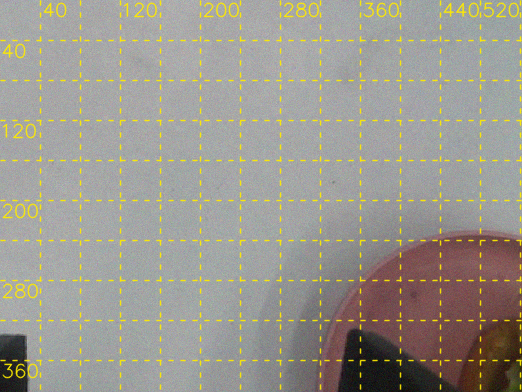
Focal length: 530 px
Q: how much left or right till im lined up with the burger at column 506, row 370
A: 6.7 inches right.
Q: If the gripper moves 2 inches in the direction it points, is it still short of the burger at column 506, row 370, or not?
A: Yes
